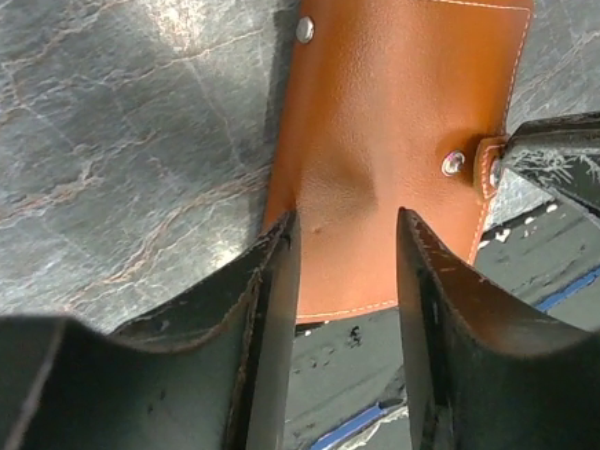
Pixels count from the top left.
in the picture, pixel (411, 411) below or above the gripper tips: below
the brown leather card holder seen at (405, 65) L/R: right
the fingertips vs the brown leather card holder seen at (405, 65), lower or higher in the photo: lower
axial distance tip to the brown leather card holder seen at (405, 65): 3.2 cm
